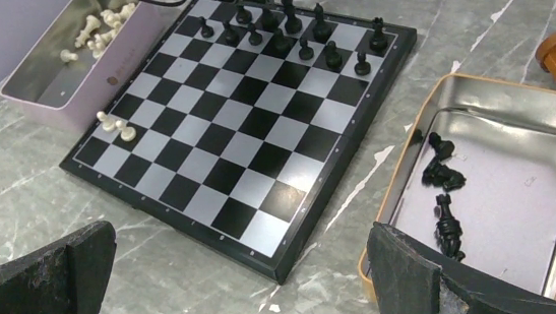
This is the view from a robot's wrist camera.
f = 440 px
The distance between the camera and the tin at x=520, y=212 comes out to 34.3cm.
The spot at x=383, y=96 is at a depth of 42.8cm.
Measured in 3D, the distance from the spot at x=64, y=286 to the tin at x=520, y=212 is 33.6cm.
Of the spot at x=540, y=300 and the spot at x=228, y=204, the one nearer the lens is the spot at x=540, y=300.
